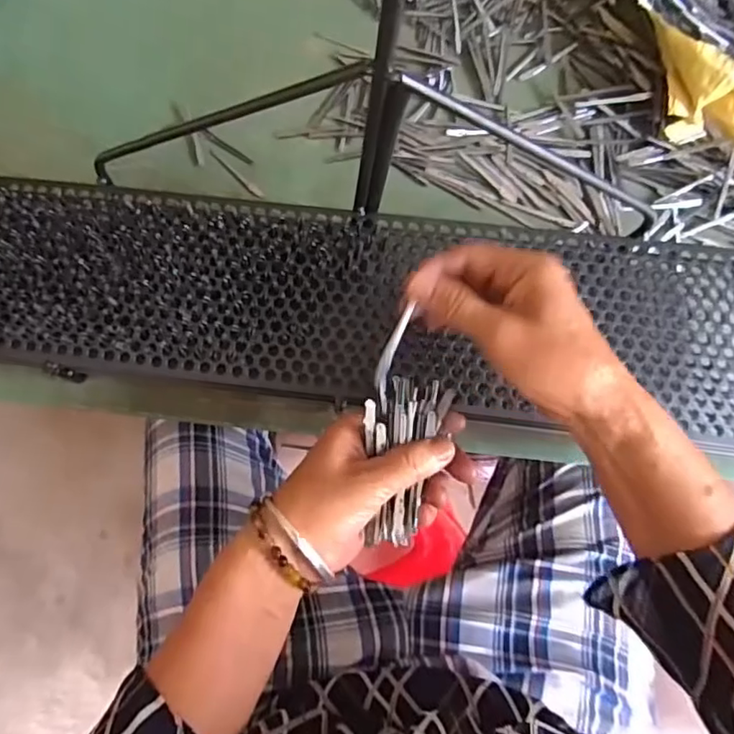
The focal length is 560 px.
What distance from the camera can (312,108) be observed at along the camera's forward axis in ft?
1.624

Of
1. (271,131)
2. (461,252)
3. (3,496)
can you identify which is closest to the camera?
(461,252)

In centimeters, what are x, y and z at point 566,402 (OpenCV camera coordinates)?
(10.0, 1.5, 30.5)

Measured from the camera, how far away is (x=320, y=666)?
46.3 cm

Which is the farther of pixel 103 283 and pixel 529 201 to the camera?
pixel 529 201

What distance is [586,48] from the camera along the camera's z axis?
52.6 cm

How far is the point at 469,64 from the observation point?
0.515 m

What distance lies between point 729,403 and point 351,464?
28.6cm

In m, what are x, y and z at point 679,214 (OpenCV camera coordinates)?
(0.272, -0.139, 0.509)

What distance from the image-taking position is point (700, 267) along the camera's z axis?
17.68 inches

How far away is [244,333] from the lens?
0.395 m

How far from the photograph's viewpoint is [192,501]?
50.9 centimetres

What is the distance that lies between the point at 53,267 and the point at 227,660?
0.287 meters

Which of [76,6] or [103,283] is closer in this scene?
[103,283]

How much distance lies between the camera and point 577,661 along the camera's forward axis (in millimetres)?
492

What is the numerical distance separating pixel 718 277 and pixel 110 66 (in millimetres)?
560

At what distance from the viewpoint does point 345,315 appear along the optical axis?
15.99 inches

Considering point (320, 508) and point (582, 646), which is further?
point (582, 646)

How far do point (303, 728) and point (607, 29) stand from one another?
2.066 feet

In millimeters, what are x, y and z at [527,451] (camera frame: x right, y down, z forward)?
(121, 60, 464)

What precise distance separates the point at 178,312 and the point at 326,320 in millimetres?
107

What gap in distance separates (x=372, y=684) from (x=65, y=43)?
0.622 metres

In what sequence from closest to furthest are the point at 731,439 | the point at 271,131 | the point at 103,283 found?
the point at 103,283
the point at 731,439
the point at 271,131
